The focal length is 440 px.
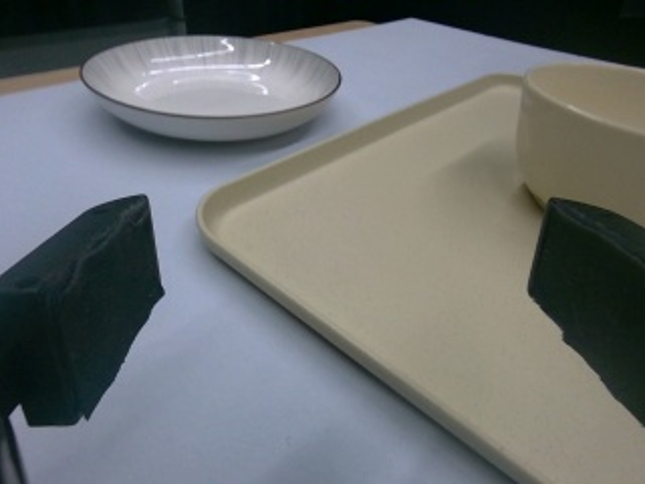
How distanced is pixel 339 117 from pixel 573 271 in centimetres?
27.0

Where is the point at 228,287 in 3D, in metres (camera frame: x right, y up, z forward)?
(-0.039, -0.019, 0.178)

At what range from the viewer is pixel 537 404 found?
14.6 centimetres

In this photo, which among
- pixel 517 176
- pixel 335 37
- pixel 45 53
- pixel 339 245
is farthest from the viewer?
pixel 45 53

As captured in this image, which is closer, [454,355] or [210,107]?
[454,355]

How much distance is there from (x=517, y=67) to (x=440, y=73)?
0.109 meters

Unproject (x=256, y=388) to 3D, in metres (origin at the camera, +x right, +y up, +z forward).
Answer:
(-0.022, -0.048, 0.143)

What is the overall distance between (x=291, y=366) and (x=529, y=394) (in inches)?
3.19

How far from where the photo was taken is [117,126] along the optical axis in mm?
290

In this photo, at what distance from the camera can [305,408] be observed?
0.456 feet

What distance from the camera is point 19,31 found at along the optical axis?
1.430 metres

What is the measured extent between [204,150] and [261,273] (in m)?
0.133

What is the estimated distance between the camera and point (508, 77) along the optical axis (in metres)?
0.422

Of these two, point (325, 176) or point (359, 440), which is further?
point (325, 176)

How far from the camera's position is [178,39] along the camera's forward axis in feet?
1.195

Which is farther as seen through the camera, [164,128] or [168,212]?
[164,128]

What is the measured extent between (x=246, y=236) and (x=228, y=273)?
2.3cm

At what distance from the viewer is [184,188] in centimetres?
23.5

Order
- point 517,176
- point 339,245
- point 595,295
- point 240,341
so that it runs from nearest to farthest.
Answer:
point 595,295, point 240,341, point 339,245, point 517,176

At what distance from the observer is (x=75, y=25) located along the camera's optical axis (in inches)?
61.04

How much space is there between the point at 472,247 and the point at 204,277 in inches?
4.99

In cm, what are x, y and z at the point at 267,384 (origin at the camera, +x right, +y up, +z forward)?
(-1.8, -4.7, 14.4)

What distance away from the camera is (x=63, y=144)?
0.867ft
